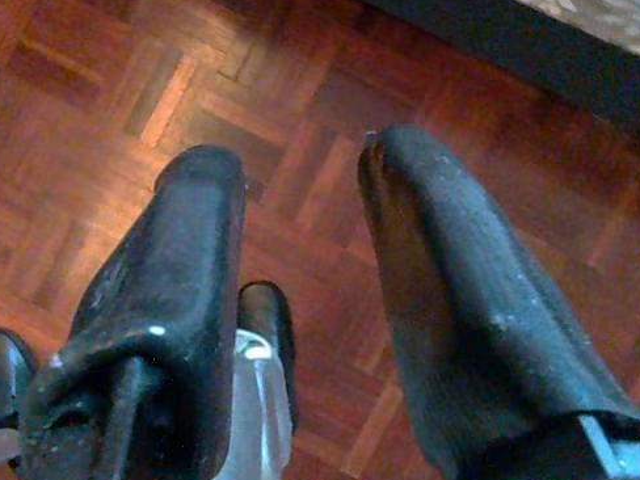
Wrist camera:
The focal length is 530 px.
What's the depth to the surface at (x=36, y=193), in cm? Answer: Roughly 66.4 cm.
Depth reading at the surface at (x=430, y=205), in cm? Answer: It's about 6.9 cm away.
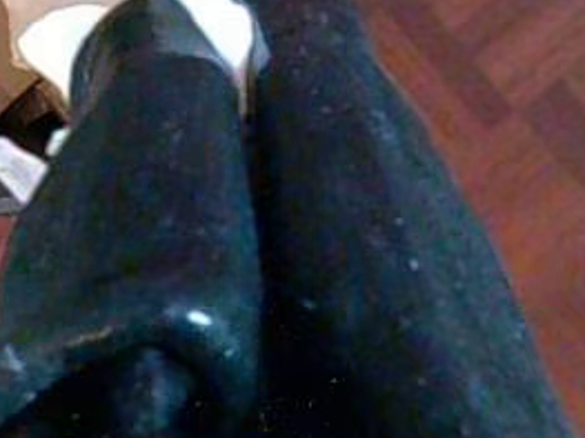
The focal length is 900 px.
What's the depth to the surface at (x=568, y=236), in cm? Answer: Roughly 68.1 cm.
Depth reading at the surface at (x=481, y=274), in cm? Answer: It's about 6.1 cm away.
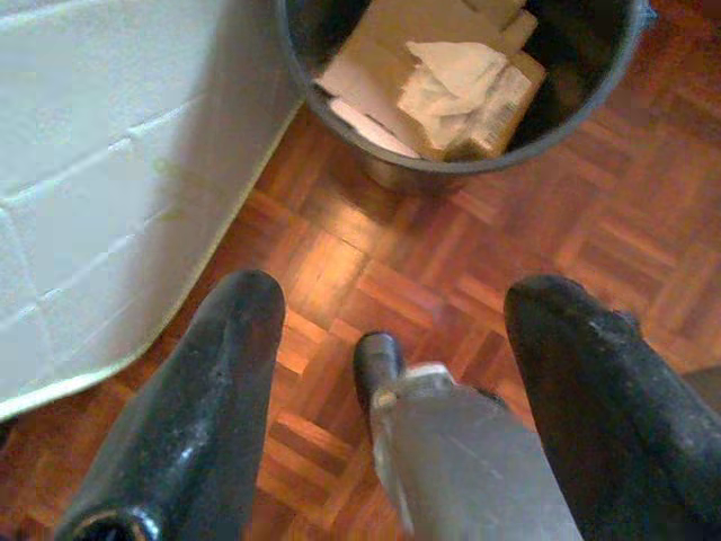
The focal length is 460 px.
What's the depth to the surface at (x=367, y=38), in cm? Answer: Roughly 50.8 cm.
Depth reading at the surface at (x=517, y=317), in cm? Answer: It's about 9.9 cm away.
